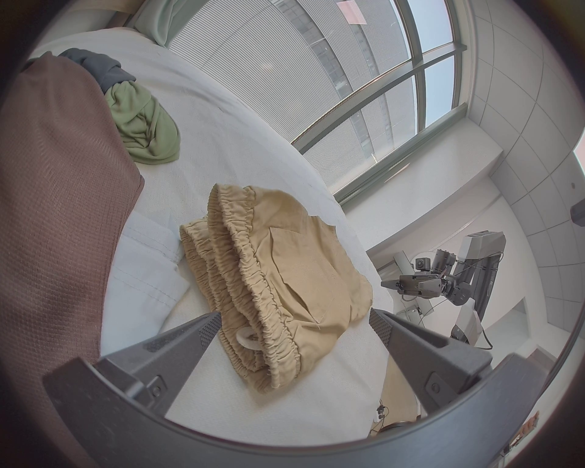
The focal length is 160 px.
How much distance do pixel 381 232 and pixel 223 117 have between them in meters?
2.095

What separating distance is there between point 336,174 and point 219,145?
1908 mm

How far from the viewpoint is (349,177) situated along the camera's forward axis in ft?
6.775

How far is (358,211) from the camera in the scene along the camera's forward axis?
210.3 centimetres

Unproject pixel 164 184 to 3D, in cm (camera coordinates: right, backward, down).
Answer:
(-13.6, -13.6, -5.3)

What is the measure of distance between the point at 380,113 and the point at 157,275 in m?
2.056

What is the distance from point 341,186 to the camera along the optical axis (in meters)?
2.160

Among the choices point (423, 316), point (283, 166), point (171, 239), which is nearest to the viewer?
point (171, 239)

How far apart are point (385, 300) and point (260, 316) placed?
0.873 m

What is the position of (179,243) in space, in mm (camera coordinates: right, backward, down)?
(-96, -118, 8)

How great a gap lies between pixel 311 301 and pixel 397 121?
2.279 m

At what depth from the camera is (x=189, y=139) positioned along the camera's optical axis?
0.657 feet

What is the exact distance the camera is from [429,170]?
1.582 meters

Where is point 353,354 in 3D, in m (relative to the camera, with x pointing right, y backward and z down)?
(0.113, -0.234, 0.220)

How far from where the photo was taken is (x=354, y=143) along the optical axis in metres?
1.559

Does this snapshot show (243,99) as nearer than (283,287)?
No

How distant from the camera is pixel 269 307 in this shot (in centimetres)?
10.2

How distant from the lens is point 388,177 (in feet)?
6.159

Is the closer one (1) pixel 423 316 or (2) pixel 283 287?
(2) pixel 283 287

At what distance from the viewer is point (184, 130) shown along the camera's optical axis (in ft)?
0.656

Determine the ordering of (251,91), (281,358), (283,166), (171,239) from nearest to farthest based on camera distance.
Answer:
1. (281,358)
2. (171,239)
3. (283,166)
4. (251,91)

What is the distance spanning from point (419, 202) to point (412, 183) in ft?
0.918
